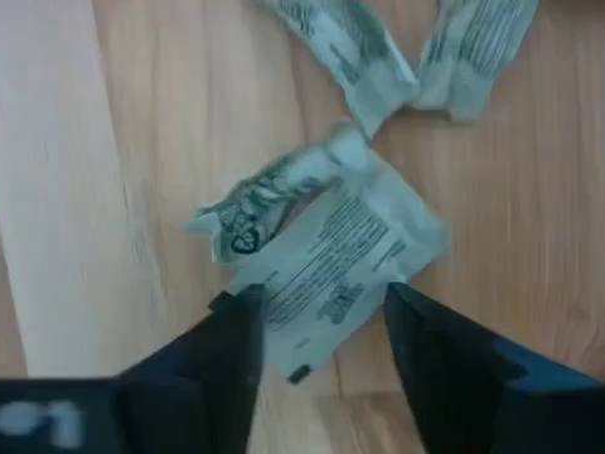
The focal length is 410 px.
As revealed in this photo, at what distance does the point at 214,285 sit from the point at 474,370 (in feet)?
0.243

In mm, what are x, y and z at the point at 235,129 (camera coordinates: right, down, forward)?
(-19, -27, 112)

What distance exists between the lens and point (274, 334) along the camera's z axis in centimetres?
11.5

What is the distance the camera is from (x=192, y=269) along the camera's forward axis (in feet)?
0.385

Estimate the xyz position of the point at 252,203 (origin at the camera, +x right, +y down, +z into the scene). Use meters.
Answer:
(-0.013, -0.006, 0.105)

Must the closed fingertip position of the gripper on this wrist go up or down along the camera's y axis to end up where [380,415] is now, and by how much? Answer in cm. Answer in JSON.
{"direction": "down", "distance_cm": 3.3}

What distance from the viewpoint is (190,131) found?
114 mm

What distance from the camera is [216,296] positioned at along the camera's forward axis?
117 mm

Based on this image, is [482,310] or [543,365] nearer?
[543,365]

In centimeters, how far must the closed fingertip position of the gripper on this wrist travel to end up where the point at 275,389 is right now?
3.2

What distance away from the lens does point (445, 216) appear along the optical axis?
0.108 meters

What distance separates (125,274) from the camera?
0.394 feet

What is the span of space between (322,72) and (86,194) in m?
0.077

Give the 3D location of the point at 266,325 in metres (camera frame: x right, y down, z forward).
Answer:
(-0.010, 0.028, 0.114)

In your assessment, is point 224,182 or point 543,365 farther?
point 224,182

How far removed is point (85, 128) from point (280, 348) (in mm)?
86

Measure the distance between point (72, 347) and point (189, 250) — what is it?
5.1cm

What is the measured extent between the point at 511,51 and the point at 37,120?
129 mm

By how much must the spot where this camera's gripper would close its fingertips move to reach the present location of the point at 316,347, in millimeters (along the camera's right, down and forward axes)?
(-3, 14, 5)

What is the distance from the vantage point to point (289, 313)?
112mm

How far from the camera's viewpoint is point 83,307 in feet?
0.403

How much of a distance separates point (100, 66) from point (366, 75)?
7.6 centimetres

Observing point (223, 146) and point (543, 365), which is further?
point (223, 146)

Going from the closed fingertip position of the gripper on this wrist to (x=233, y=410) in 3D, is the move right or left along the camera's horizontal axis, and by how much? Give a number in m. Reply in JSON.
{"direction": "left", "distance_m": 0.019}

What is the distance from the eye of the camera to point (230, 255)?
0.354 feet
